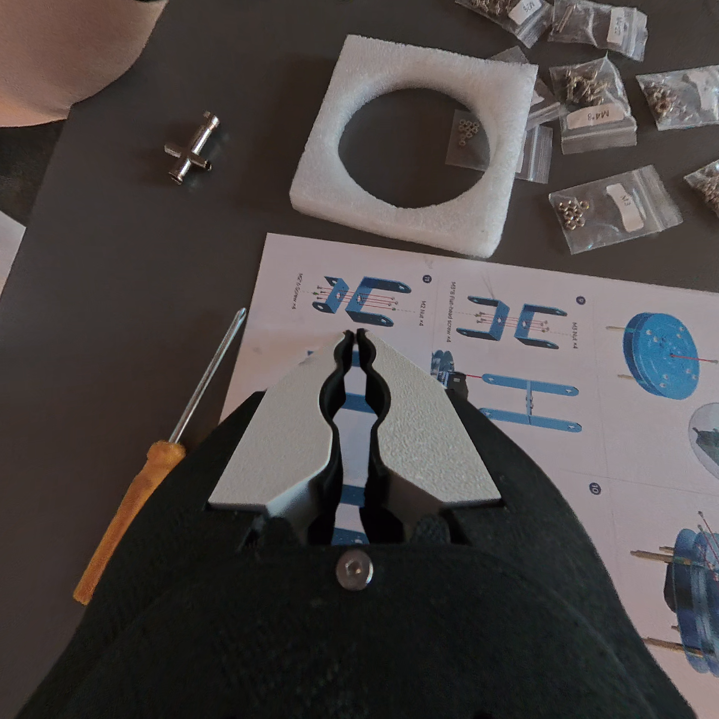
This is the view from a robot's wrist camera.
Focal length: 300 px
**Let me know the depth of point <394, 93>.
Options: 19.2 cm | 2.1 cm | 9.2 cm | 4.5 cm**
19.2 cm

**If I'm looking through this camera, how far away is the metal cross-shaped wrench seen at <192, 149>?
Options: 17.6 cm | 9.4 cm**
17.6 cm

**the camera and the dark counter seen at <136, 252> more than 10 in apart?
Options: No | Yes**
No

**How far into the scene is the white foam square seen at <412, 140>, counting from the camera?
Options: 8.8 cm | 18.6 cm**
18.6 cm

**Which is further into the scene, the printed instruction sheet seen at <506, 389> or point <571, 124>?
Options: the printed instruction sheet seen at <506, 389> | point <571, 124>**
point <571, 124>

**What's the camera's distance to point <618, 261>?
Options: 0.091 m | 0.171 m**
0.171 m

